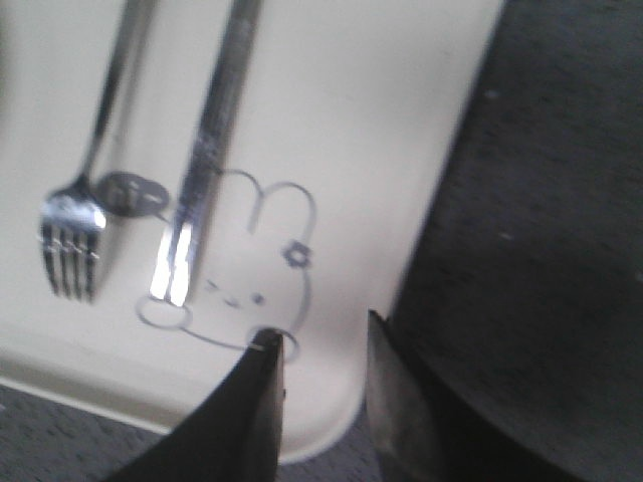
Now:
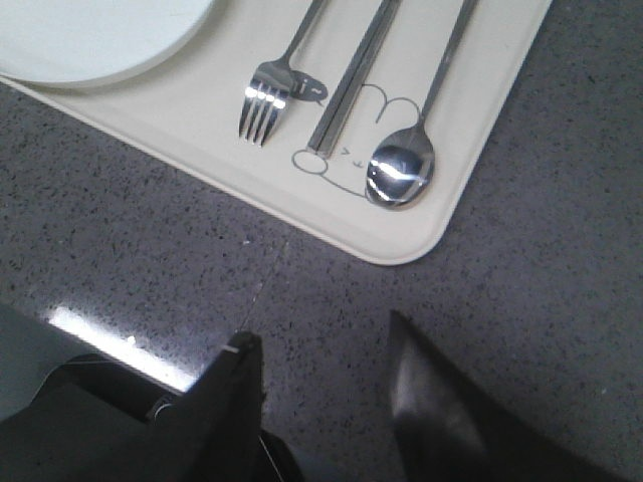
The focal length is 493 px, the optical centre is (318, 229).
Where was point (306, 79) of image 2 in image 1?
[135, 182]
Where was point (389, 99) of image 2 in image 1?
[264, 189]
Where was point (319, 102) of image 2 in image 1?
[161, 216]
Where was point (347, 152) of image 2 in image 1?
[213, 286]
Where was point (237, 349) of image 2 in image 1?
on the gripper
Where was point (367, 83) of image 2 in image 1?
[226, 169]
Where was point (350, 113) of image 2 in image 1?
[209, 225]
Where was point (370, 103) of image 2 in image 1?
[236, 201]
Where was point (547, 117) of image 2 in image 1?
[515, 164]
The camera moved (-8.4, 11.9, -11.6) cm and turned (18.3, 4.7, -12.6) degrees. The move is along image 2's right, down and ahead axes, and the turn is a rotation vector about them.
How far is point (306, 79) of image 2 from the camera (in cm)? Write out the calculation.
Same point in image 1: (135, 182)
Lens distortion: small
Without the rotation = (135, 182) rotated by (-18.3, -4.7, 12.6) degrees = (84, 296)
Parallax in x = 84 - 306 = -222 px
Pixels from centre = 84 - 318 = -234 px
Depth = (focal length * move right - pixels from centre * move ahead) / parallax = (493 * (-8.4) - (-234) * (-11.6)) / (-222) = (-4141.2 - 2714.4) / (-222) = -6855.6 / (-222) = 30.9 cm
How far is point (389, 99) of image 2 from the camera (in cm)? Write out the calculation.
Same point in image 1: (264, 189)
Lens distortion: small
Without the rotation = (264, 189) rotated by (-18.3, -4.7, 12.6) degrees = (214, 332)
Parallax in y = 332 - 99 = 233 px
Pixels from centre = 332 - 229 = 103 px
Depth = (focal length * move down - pixels from centre * move ahead) / parallax = (493 * 11.9 - 103 * (-11.6)) / 233 = (5866.7 - (-1194.8)) / 233 = 7061.5 / 233 = 30.3 cm
